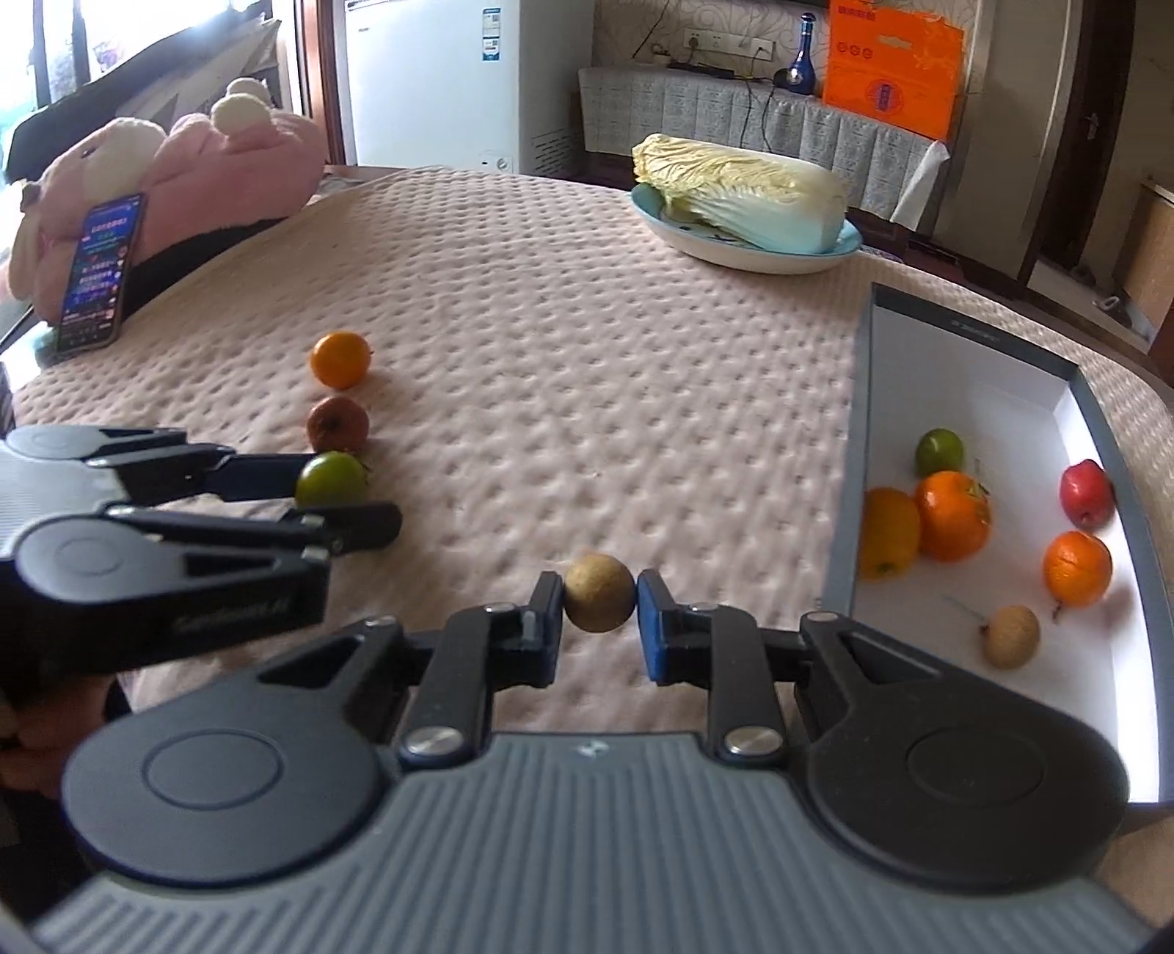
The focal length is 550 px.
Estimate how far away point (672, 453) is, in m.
0.249
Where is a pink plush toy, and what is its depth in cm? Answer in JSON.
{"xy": [184, 162], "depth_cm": 36.2}
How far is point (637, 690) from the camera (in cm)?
16.6
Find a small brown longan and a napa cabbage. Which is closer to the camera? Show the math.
Small brown longan: pixel (599, 602), depth ≈ 12.6 cm
Napa cabbage: pixel (742, 195), depth ≈ 38.8 cm
Comparison: 12.6 < 38.8
Closer to the camera: small brown longan
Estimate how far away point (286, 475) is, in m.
0.196
